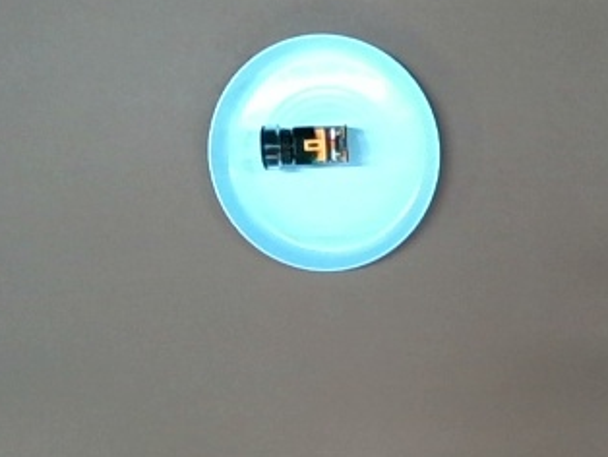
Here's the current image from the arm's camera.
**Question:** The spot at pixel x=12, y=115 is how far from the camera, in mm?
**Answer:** 679 millimeters

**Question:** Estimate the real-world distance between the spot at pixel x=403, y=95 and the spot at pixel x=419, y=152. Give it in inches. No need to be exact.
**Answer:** 2 inches

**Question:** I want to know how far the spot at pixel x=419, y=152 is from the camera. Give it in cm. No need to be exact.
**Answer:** 60 centimeters

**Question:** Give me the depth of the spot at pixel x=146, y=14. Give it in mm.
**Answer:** 645 millimeters

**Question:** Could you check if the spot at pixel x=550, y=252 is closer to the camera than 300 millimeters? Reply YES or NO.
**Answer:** NO

